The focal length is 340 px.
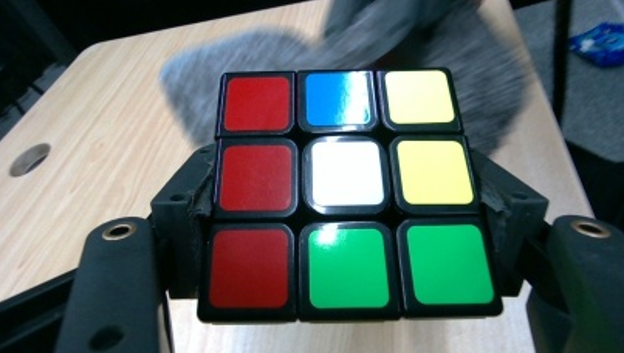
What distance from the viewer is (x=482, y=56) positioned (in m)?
0.129

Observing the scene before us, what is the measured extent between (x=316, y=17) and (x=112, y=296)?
41.7 centimetres

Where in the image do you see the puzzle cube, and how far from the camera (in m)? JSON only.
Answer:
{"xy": [346, 192], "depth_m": 0.081}

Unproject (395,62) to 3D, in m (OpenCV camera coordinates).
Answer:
(0.026, -0.036, 0.105)

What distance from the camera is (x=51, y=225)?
0.300 m

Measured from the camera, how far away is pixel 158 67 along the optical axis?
0.436m

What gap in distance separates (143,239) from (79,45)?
1554mm

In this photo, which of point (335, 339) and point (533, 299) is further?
point (335, 339)

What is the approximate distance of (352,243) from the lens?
2.93 inches

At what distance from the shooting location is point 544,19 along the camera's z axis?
1248 millimetres

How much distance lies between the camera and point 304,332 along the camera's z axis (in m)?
0.191

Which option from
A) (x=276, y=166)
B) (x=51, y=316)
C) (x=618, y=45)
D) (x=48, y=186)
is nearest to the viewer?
(x=51, y=316)

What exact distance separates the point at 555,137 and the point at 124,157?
0.370 metres

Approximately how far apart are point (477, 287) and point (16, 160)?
495mm

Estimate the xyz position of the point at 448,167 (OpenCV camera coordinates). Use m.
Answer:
(0.034, -0.002, 0.083)

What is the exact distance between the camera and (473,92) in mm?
128

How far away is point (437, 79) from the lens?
9.1 centimetres

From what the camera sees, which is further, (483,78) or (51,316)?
(483,78)
